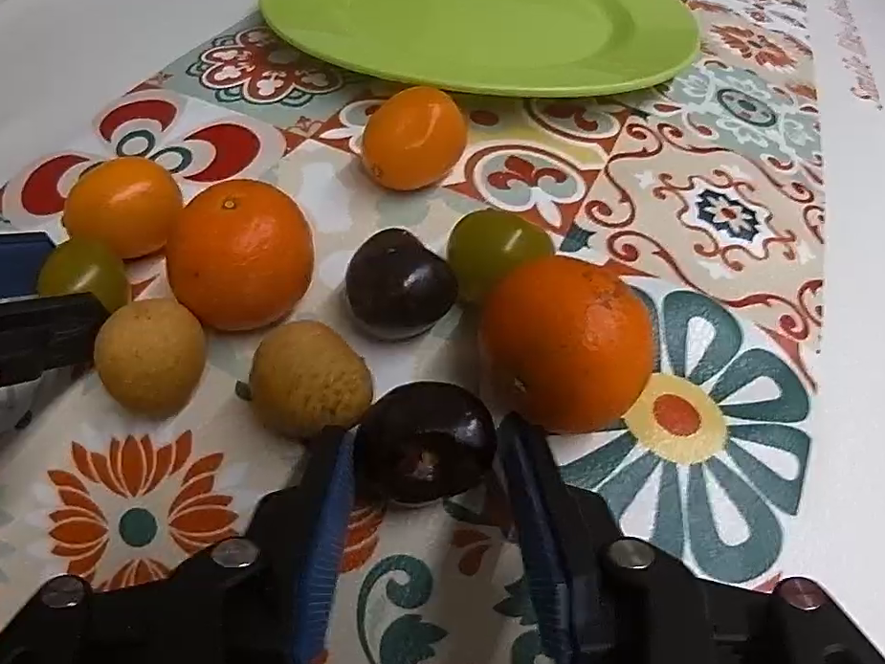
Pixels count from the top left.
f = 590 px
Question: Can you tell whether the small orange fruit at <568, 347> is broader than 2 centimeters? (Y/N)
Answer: Y

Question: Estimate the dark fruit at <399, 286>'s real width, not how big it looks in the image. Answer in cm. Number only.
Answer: 2.7

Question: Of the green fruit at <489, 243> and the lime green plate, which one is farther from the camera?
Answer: lime green plate

